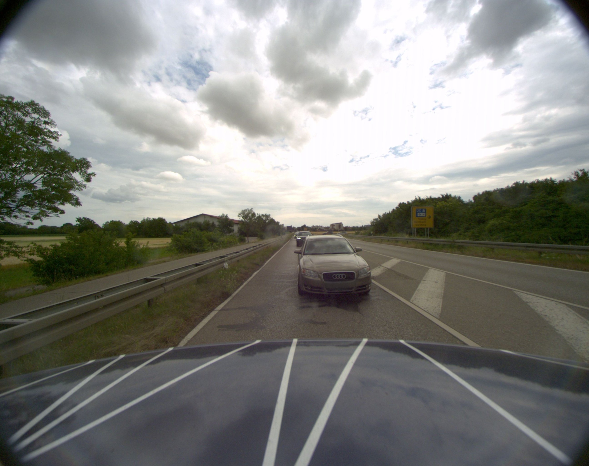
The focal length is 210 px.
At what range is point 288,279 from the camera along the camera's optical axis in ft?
24.6

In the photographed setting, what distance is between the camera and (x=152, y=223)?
2955 inches

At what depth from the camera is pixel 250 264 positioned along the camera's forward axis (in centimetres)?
996

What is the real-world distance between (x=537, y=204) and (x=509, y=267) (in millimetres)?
16521

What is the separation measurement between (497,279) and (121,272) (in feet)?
50.2

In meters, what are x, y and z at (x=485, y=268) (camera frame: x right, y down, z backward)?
(7.43, 1.30, -8.08)

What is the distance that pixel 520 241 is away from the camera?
1722 centimetres

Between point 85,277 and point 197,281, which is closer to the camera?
point 197,281

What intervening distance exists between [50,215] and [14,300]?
9.38ft

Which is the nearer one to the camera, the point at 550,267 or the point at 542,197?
the point at 550,267

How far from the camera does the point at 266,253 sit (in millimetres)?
14971

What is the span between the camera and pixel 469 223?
24127 millimetres

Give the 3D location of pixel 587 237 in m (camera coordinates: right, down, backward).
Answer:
(19.21, 0.15, -13.60)

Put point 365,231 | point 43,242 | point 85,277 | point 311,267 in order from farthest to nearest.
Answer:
point 43,242 > point 365,231 > point 85,277 > point 311,267

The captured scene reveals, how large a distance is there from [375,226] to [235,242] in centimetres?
3286

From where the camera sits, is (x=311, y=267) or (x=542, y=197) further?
(x=542, y=197)

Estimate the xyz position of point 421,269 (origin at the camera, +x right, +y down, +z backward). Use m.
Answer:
(5.18, 1.38, -8.52)

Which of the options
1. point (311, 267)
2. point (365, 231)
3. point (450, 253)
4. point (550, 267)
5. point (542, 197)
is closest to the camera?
point (311, 267)

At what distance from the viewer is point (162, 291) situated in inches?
150

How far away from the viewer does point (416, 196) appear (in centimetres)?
3508

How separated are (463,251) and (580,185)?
15670mm

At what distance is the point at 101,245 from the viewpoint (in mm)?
9914

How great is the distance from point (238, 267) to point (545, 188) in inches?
1145
